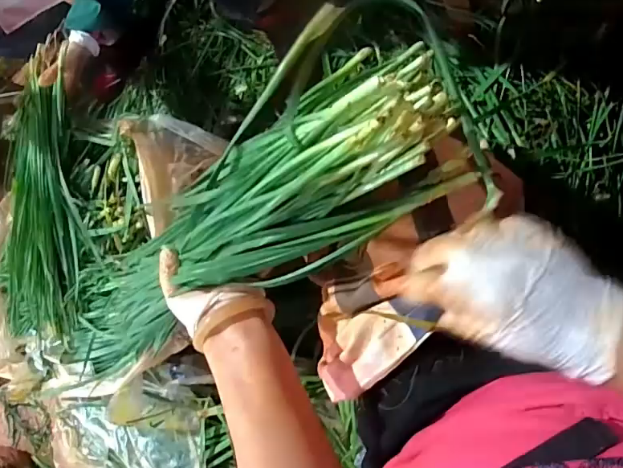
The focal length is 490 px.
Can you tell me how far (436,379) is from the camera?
1.287ft

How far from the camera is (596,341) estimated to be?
0.258 meters

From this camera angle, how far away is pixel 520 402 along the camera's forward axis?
0.310 m

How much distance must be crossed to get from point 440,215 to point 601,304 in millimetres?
162

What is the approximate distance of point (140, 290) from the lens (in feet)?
1.722

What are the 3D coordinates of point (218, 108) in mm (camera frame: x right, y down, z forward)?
(-198, -266, 1008)

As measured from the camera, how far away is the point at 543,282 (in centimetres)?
27.5

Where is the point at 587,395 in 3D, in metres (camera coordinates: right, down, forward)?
(0.192, 0.110, 0.291)

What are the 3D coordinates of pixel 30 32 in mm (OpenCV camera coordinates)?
(-539, -392, 779)

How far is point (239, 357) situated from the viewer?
0.382 meters

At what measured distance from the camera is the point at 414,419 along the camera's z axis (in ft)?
1.225

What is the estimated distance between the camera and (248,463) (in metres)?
0.355

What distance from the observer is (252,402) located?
0.370 meters

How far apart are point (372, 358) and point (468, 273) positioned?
0.143 m

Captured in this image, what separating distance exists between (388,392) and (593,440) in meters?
0.201
